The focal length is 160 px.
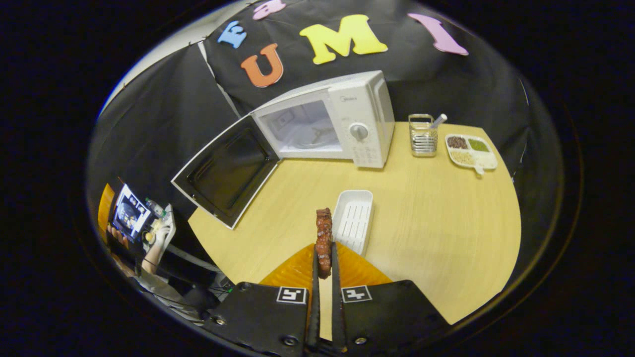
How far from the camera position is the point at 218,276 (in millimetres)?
1324

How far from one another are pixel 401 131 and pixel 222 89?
1179mm

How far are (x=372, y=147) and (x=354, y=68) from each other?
48.8cm

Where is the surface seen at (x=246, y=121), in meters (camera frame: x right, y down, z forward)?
(-0.258, -0.244, 0.480)

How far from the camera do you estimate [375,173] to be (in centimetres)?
40.1

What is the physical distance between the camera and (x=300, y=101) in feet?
1.18

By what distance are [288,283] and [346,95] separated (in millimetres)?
329

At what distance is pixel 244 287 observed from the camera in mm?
59

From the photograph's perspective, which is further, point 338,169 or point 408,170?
point 338,169

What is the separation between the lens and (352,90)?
25.0cm

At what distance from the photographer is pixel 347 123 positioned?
32.2cm

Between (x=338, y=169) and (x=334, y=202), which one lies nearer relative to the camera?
(x=334, y=202)

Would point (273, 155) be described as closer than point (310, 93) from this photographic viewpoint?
No

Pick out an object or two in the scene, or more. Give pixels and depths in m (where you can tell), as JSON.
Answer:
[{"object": "wire rack", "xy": [422, 135]}, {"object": "white microwave", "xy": [342, 119], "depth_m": 0.318}, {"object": "white tray", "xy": [353, 220], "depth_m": 0.310}]

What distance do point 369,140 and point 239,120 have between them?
428mm

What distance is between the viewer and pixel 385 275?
0.259 feet

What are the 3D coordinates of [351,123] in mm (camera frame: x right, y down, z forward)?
(69, -144, 316)

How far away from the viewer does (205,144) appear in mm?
928
